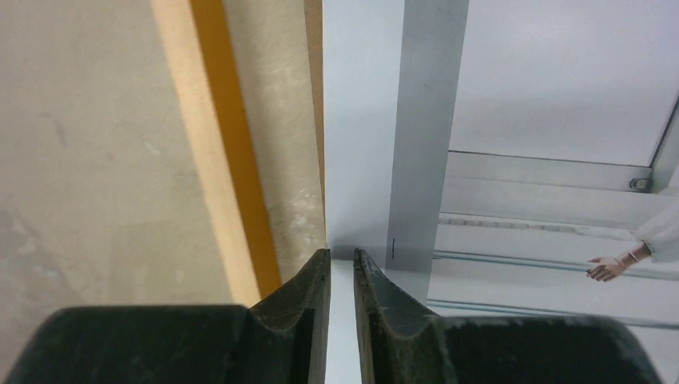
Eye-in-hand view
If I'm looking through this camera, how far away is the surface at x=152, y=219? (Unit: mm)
around 176 millimetres
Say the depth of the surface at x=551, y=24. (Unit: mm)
around 106 millimetres
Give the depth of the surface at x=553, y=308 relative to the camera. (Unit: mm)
around 140 millimetres
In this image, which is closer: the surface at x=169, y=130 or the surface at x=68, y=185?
the surface at x=169, y=130
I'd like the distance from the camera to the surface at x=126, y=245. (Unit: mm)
around 190 millimetres
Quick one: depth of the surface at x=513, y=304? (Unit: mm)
around 145 millimetres
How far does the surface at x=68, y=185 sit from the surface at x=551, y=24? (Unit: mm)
around 229 millimetres
